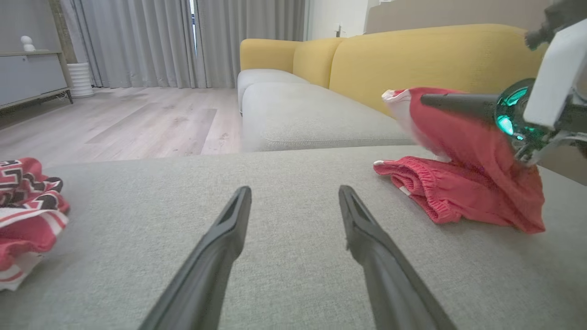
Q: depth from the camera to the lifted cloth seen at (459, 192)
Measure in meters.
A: 0.24
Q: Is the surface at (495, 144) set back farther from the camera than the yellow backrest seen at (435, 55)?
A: no
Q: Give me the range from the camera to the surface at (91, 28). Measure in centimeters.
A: 271
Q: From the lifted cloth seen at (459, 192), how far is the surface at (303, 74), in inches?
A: 84
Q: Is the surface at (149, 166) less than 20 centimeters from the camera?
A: no
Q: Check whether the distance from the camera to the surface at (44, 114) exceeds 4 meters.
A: no
